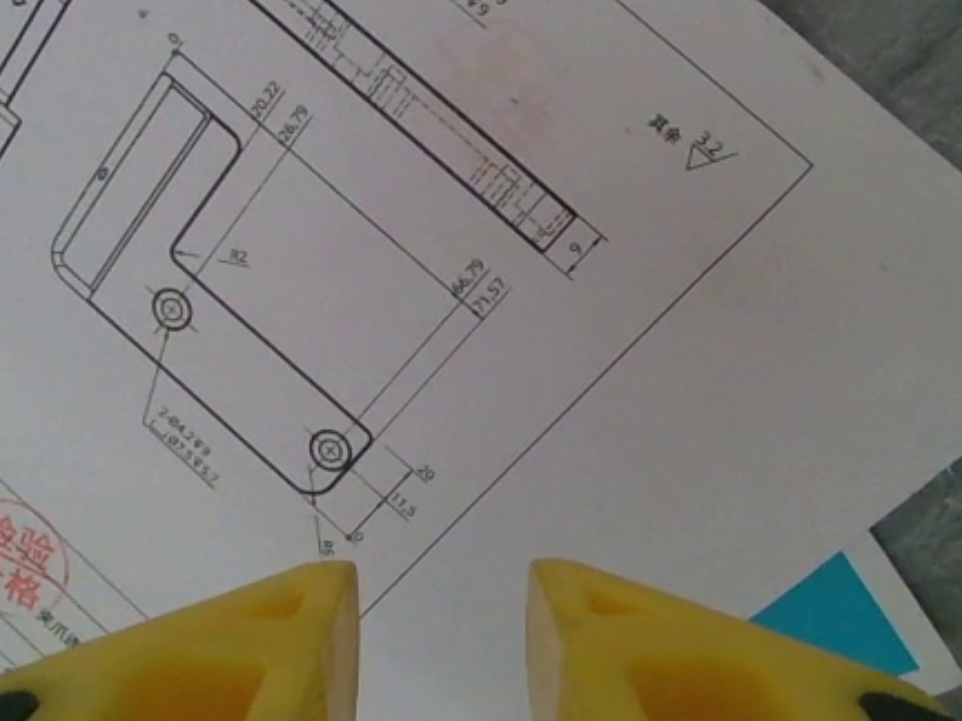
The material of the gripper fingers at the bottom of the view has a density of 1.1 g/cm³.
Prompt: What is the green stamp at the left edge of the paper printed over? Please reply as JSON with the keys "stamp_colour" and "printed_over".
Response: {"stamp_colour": "red, not green", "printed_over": "white paper with thin black lines"}

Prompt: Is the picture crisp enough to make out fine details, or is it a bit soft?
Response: It is a bit soft and grainy, though the main lines and many of the numbers can still be made out.

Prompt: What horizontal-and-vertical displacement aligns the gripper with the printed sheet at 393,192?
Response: Left: 0.3 inches and up: 1.0 inches.

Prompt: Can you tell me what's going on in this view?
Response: Two gripper fingers reach in from the bottom over a white sheet of paper printed with a technical drawing. The drawing shows an L-shaped part with two holes, along with dimension lines and a side view. A grey surface shows at the right-hand corners, and there is a teal patch with a pale border at the lower right.

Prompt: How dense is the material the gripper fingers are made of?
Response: The gripper fingers' material has a density of 1.1 g/cm³.

